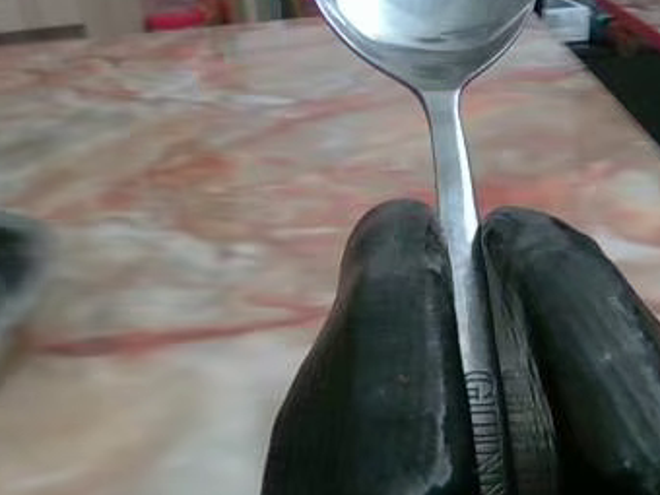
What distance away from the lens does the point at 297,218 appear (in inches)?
18.42

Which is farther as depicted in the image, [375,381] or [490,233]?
[490,233]

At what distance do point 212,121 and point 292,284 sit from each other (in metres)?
0.30

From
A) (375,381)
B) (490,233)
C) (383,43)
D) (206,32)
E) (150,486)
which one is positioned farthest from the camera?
(206,32)

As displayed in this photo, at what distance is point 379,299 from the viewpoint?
0.235 feet

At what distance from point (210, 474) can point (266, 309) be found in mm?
107

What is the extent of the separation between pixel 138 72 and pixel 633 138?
0.55 meters

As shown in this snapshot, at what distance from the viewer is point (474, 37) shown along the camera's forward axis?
5.03 inches

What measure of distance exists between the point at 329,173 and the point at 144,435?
0.840 ft

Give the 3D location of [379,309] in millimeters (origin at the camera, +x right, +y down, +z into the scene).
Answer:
(4, 6, 70)

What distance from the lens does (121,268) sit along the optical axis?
0.44 m

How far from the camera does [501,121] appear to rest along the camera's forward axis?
575mm

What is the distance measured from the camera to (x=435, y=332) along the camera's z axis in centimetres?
6.7

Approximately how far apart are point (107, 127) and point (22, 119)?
0.375 feet

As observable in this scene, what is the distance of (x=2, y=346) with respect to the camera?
1.103 feet

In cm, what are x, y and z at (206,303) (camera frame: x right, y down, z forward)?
(-6.0, 2.7, 39.1)

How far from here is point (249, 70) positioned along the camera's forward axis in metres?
0.80

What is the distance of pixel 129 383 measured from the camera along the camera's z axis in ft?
1.11

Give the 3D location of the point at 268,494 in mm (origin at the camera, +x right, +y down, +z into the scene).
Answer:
(-5, 19, 63)

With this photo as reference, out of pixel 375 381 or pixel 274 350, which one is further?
pixel 274 350

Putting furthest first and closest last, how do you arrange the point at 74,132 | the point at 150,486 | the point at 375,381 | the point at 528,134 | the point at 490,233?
the point at 74,132, the point at 528,134, the point at 150,486, the point at 490,233, the point at 375,381

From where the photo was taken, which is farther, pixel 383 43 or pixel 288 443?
pixel 383 43

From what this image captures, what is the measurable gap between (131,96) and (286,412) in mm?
740
